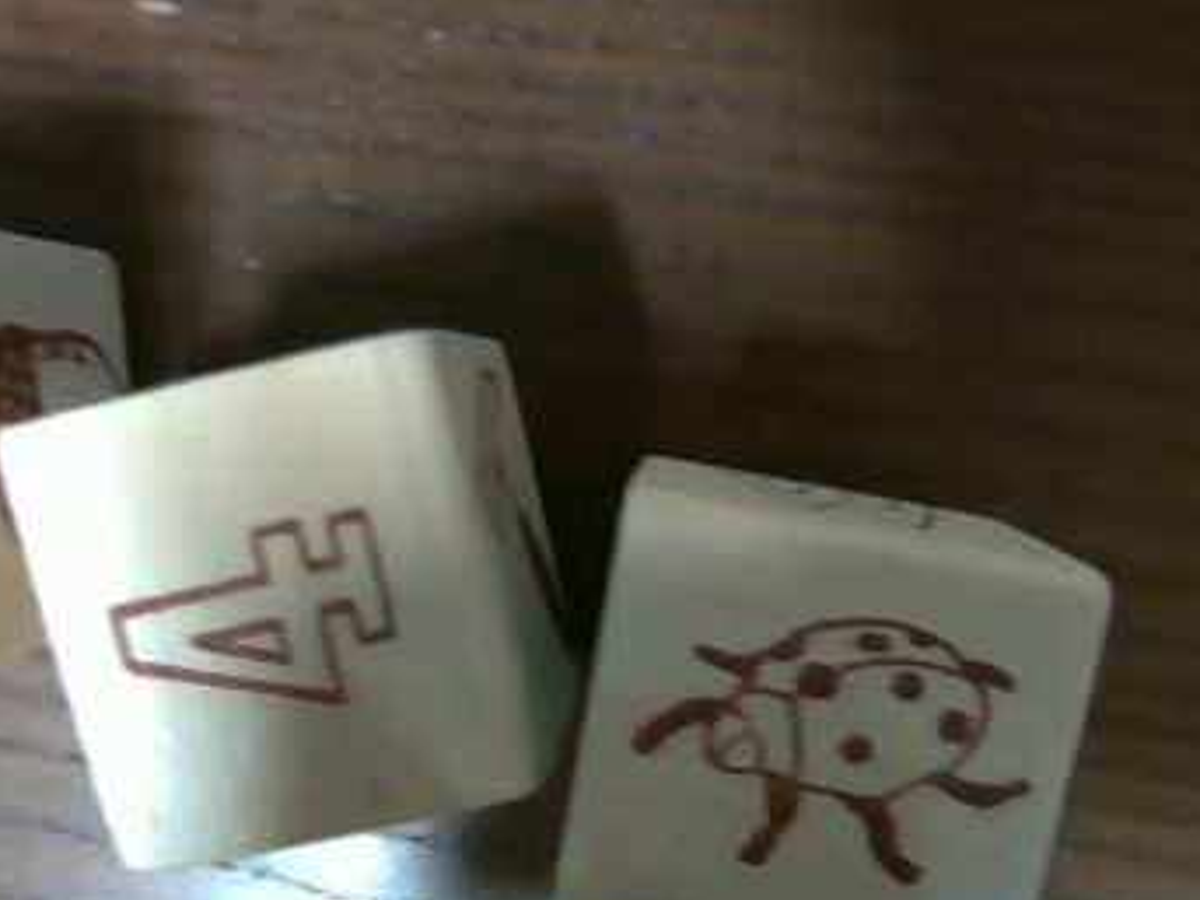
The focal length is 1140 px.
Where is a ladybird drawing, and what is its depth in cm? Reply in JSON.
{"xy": [848, 719], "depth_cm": 7.0}
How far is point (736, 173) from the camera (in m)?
0.094
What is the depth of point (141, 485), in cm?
6.9
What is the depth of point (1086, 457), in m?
0.097
